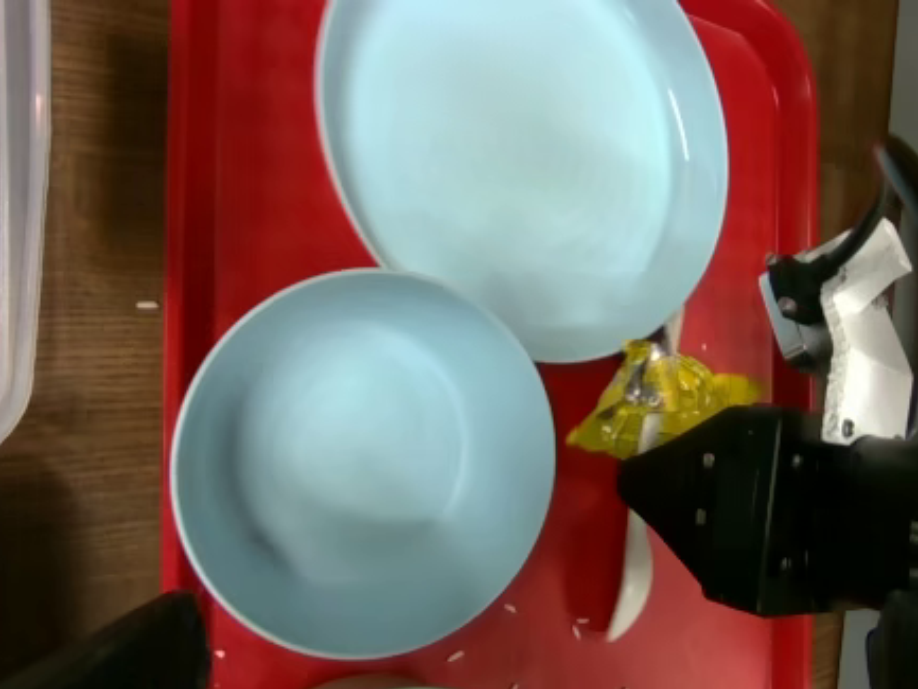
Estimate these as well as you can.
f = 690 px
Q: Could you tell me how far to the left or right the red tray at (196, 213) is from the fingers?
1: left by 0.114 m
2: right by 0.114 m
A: 1
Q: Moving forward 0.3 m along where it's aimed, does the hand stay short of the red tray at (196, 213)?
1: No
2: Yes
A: 1
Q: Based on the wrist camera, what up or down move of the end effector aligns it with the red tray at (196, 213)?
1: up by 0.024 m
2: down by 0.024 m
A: 1
